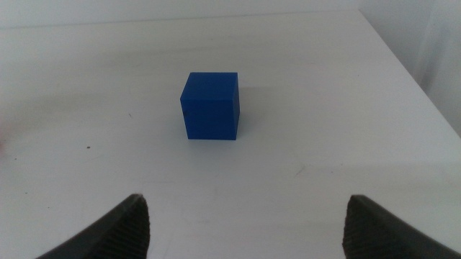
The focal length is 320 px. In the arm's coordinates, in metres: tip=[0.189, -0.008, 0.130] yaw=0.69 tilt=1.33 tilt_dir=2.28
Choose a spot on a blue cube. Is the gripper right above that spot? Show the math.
Blue cube: pixel (209, 106)
Spot straight below the gripper: below the picture
Gap right in the picture ≈ -0.031 m
Gap up in the picture ≈ 0.192 m
Picture right, in the arm's axes = (cos(yaw), sin(yaw)) = (cos(0.69), sin(0.69)) = (0.771, 0.637)
Picture up, in the arm's axes = (-sin(yaw), cos(yaw)) = (-0.637, 0.771)
Move = gap right × picture right + gap up × picture up = -0.031 × (0.771, 0.637) + 0.192 × (-0.637, 0.771) = (-0.146, 0.128) m
Target = tip + move = (0.189, -0.008) + (-0.146, 0.128) = (0.043, 0.120) m
Length of the move = √((-0.146)² + 0.128²) = 0.194 m
Lined up (within 0.02 m)? 0.194 ≥ 0.02, so no
